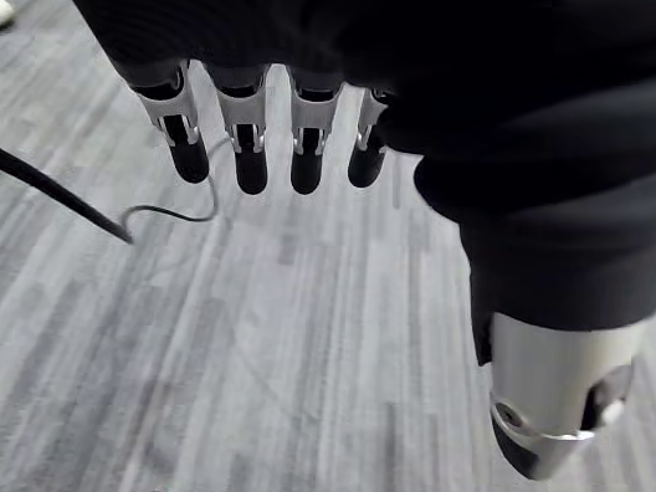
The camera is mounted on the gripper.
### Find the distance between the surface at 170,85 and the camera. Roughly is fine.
0.12 m

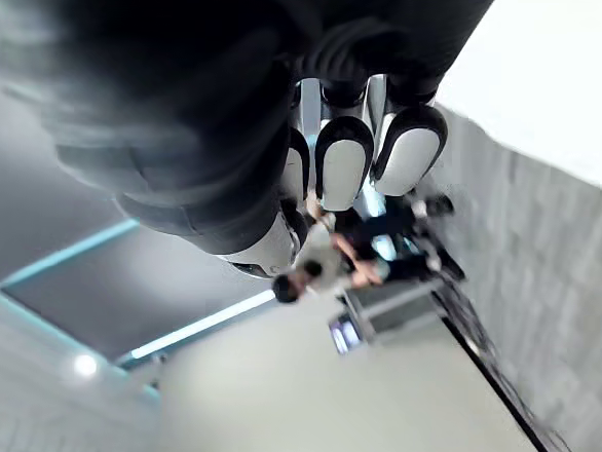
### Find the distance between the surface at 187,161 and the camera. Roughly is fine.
0.06 m

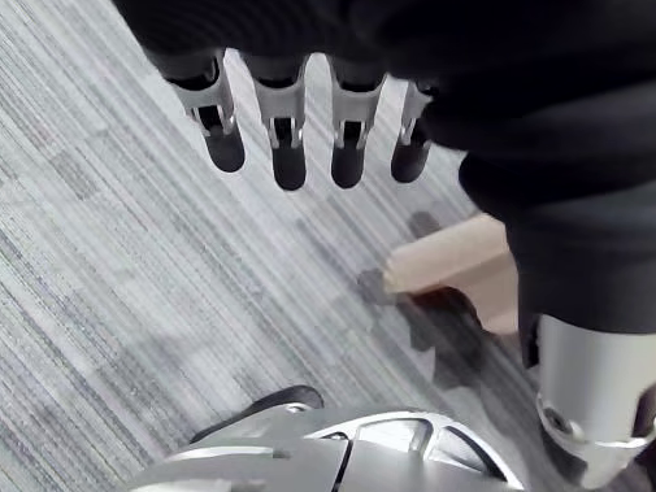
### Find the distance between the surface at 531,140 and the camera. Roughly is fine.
0.05 m

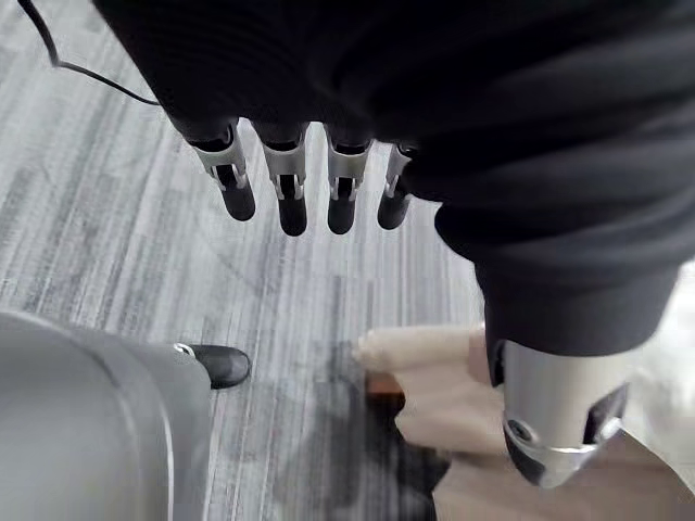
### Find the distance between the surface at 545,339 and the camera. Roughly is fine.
0.06 m

